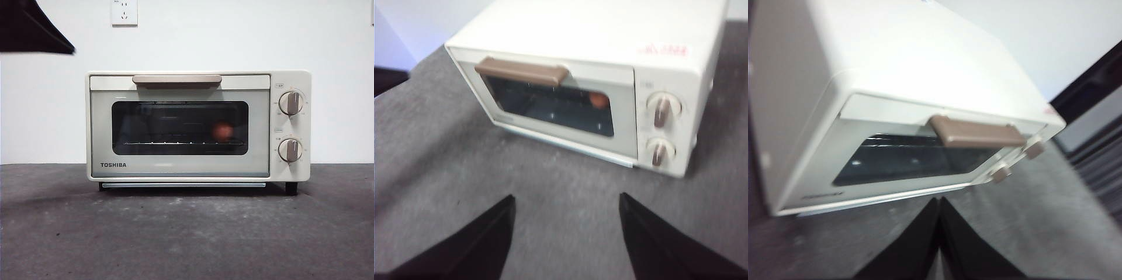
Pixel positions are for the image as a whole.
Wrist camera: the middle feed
For my depth test, please say which of the oven at [596, 70] and the egg at [600, 100] is the farther object. Reply in plain English.
Answer: The egg is the more distant one.
Tell me: the spot at [511, 247] or the spot at [733, 100], which is nearer the camera? Reply in plain English.
Answer: The spot at [511, 247] is closer to the camera.
Could you tell me how far apart the egg at [600, 100] and the oven at [596, 70] really are in m? Reply in plain English.
Answer: I get 0.072 m.
In this photo, does the spot at [424, 98] lie less than 1 m from the point the shot was taken from? (Y/N)
Answer: Y
closer to camera: the spot at [729, 253] or the spot at [549, 189]? Reply in plain English.
Answer: Looks like the spot at [729, 253].
the spot at [532, 15] further than 0.2 m from cam
(Y/N)
Answer: Y
Say the depth of the spot at [466, 87]. Answer in m. Reply in plain English.
Answer: Depth: 0.681 m.
Give the 3D distance separating the spot at [511, 247] and the spot at [466, 87]. Answer in m. Reply in plain English.
Answer: Close to 0.452 m.
